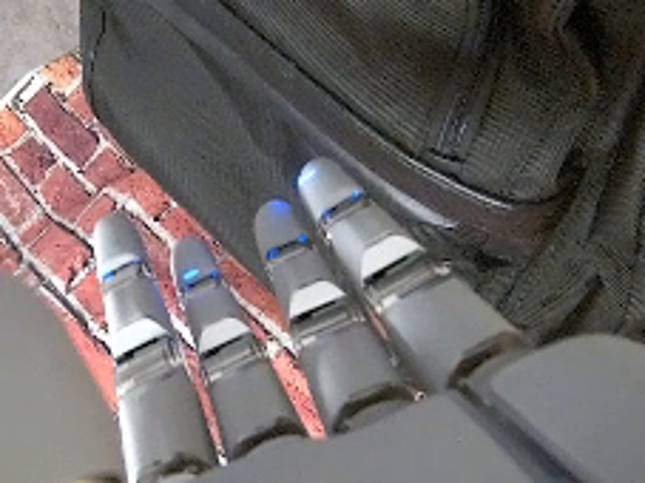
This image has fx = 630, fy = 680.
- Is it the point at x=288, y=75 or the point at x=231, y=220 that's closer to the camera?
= point at x=288, y=75
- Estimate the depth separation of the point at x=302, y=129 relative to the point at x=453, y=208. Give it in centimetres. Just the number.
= 4.3
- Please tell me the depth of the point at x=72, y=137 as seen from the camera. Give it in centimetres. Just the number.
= 101.7
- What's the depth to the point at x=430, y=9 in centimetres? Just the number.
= 22.4
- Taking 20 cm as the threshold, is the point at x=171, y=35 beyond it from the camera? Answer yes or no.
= yes
